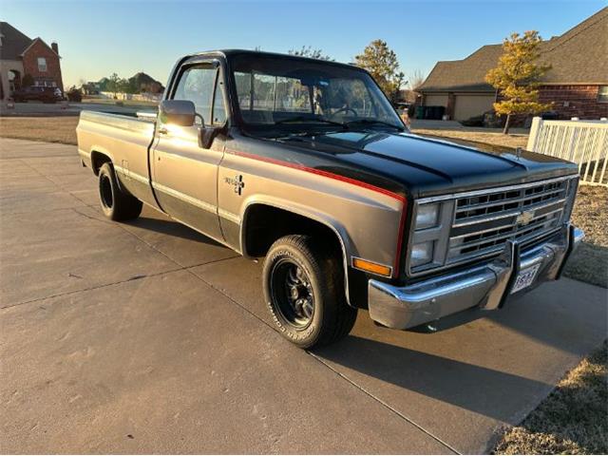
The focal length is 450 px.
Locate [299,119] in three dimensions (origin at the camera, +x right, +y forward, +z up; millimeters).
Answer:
(-35, 3674, 891)

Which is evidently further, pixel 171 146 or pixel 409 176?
pixel 171 146

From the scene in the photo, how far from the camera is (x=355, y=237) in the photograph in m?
2.48

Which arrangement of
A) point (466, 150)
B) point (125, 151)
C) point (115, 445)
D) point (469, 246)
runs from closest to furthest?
point (115, 445) < point (469, 246) < point (466, 150) < point (125, 151)

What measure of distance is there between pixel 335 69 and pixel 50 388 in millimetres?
3351

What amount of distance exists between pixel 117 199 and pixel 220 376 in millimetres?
3659

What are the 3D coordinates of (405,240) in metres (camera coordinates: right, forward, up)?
(0.52, 2.31, -0.07)

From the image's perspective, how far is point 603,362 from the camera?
121 inches

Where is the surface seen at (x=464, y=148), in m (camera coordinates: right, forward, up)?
(1.14, 3.19, 0.56)

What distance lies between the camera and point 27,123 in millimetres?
22172

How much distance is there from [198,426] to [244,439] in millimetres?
266

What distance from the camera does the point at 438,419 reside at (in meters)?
2.47

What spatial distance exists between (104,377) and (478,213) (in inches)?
95.9

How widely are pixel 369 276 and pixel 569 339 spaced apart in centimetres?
196

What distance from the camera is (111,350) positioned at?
3004mm

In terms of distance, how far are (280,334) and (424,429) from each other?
4.05 feet

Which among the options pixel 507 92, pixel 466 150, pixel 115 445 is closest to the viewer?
pixel 115 445

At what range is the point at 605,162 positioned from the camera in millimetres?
8055

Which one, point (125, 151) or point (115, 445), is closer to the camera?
point (115, 445)

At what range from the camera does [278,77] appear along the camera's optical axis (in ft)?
12.3

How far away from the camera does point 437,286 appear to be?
2.42 metres

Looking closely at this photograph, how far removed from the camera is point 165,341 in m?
3.13

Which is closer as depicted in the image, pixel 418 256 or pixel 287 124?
pixel 418 256
